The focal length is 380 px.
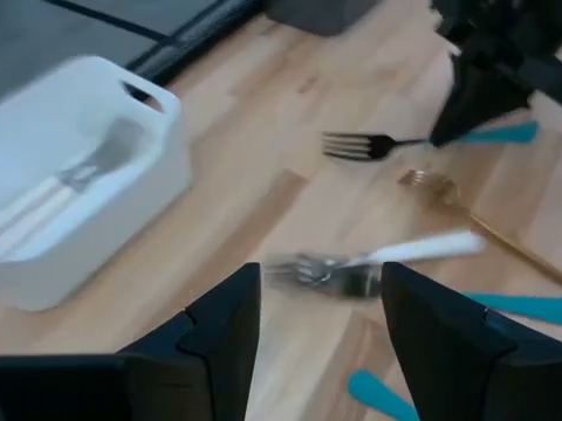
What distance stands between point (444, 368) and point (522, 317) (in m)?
0.24

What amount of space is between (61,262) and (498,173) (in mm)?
362

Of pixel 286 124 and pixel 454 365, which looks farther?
pixel 286 124

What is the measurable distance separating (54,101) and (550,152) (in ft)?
1.49

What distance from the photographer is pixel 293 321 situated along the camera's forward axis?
0.27 meters

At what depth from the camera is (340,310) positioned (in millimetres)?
274

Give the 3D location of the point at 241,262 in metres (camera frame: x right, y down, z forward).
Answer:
(-0.031, 0.042, 0.304)

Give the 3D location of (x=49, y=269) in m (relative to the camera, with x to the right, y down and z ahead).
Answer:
(-0.163, 0.042, 0.268)

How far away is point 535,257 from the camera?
0.28m

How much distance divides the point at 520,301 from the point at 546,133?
183 millimetres

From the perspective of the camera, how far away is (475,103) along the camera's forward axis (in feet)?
1.04

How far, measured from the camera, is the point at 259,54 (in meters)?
0.47

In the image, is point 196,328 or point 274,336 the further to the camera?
point 274,336

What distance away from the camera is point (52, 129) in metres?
0.35

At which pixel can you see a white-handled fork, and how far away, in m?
(430, 247), 0.296 m

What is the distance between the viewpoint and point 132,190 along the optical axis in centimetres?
29.4

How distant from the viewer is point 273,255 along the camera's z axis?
305 millimetres

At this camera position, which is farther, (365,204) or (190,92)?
(190,92)
